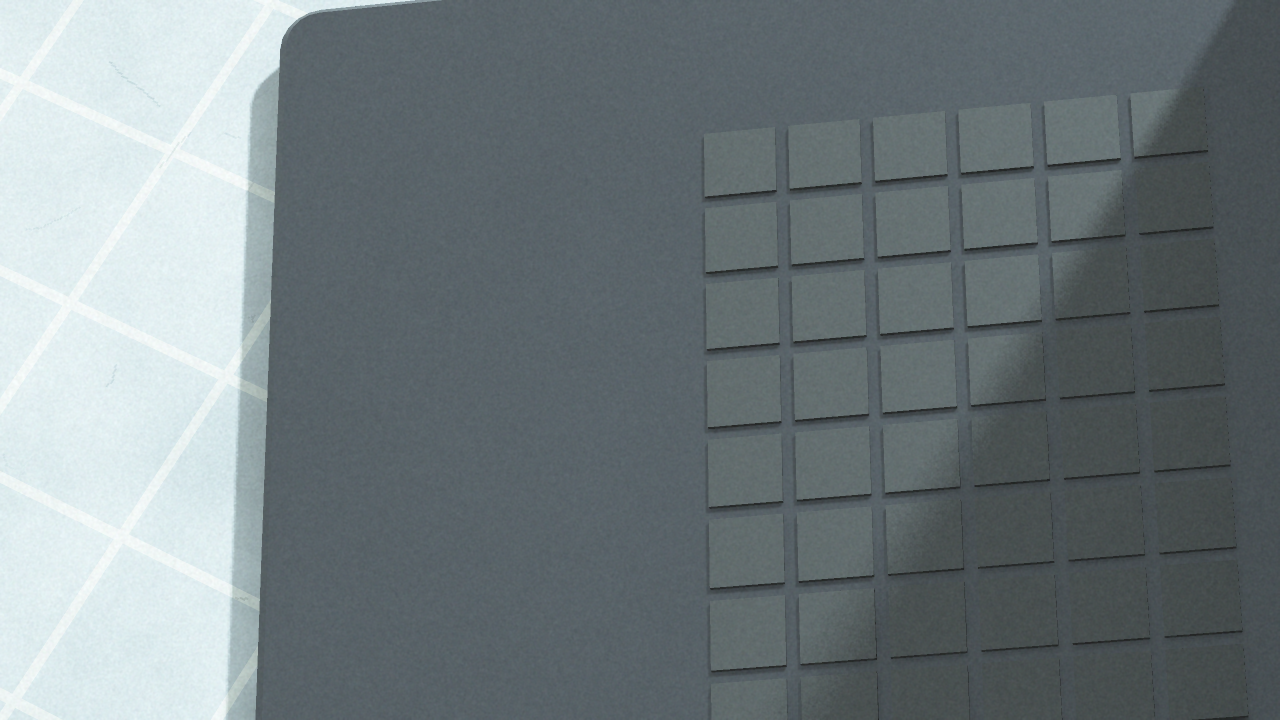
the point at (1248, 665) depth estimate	92.9 cm
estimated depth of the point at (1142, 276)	97.3 cm
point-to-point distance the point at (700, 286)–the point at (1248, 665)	15.1 cm
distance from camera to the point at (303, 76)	103.6 cm
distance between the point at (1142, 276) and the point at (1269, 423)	4.5 cm
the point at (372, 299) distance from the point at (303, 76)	6.2 cm
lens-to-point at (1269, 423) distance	95.3 cm
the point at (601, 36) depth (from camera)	102.6 cm
